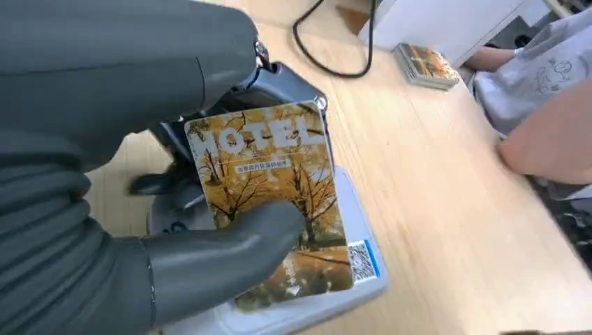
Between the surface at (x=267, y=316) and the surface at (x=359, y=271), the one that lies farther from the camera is the surface at (x=359, y=271).
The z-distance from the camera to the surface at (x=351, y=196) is 175 mm.
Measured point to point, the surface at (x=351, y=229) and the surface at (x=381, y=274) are 27 mm apart.
